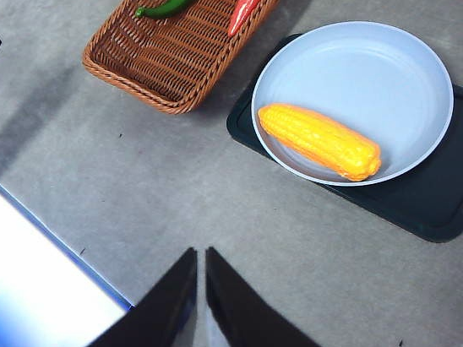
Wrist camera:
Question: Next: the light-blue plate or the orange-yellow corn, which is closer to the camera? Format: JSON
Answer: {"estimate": "orange-yellow corn"}

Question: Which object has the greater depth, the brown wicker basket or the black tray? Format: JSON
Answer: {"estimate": "brown wicker basket"}

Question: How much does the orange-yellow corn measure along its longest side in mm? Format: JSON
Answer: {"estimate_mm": 137}

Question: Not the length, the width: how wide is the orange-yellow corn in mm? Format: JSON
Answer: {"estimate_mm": 47}

